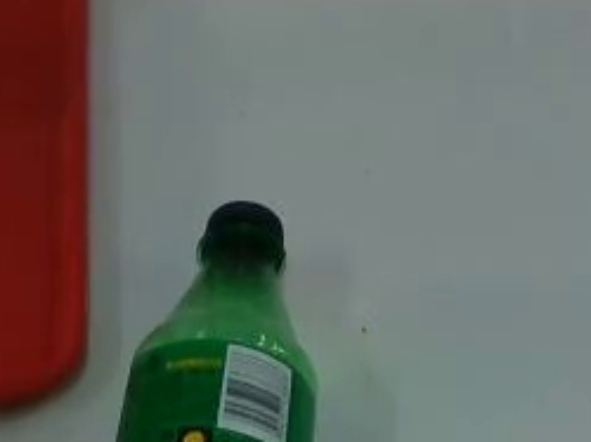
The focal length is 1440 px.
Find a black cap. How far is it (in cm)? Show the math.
Pixel: (244, 232)
Endpoints: (205, 229), (283, 237)
Size in pixels = sqrt((283 - 205)^2 + (237 - 229)^2) = 78 px
Actual size: about 2.8 cm
Depth = focal length * actual size / size in pixels = 1440 * 2.8 / 78 = 51.7 cm
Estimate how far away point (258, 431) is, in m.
0.432
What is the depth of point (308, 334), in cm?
53.0
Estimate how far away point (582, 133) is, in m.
0.596
